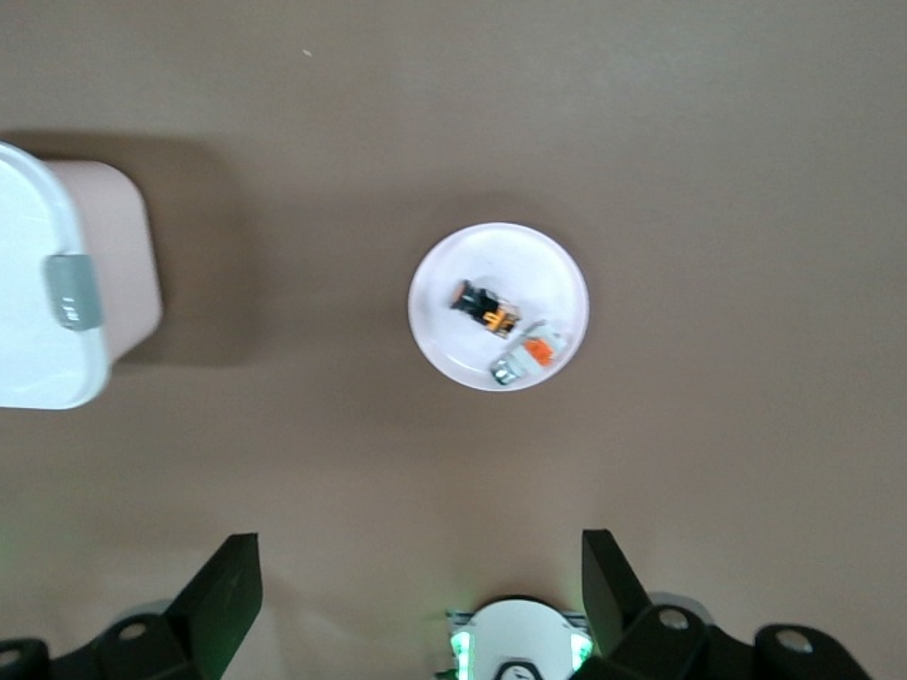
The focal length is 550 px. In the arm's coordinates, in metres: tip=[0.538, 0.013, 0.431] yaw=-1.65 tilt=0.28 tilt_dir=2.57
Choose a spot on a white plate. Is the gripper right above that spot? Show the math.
White plate: at (512, 261)
Where the gripper would land: (497, 253)
Gap right in the image ≈ 0.016 m
Gap up in the image ≈ -0.009 m
Image right, in the arm's axes = (cos(yaw), sin(yaw)) = (cos(-1.65), sin(-1.65)) = (-0.079, -0.997)
Image up, in the arm's axes = (-sin(yaw), cos(yaw)) = (0.997, -0.079)
Move = gap right * image right + gap up * image up = 0.016 * (-0.079, -0.997) + (-0.009) * (0.997, -0.079) = (-0.010, -0.015) m
Goal = tip + move = (0.538, 0.013) + (-0.010, -0.015) = (0.528, -0.002) m
Length of the move = sqrt((-0.010)^2 + (-0.015)^2) = 0.018 m
Lined up (within 0.02 m)? 0.018 < 0.02, so yes
